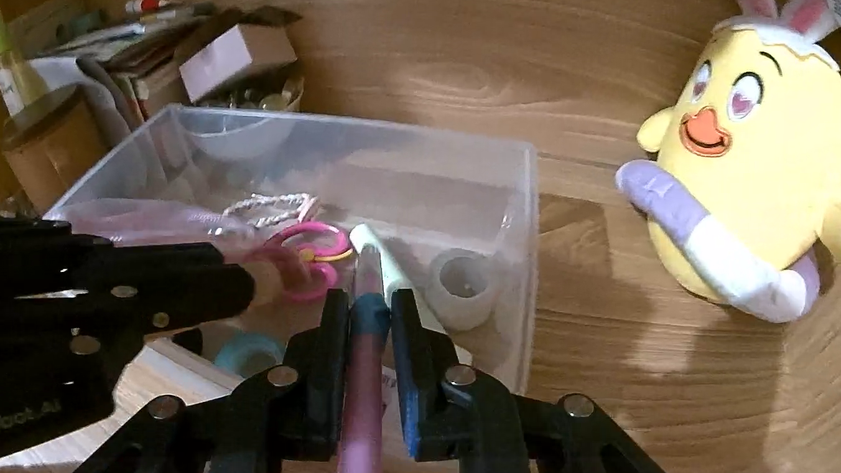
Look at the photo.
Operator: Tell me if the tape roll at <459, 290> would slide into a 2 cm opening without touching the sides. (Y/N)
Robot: N.
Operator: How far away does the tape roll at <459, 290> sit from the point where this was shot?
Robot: 190 mm.
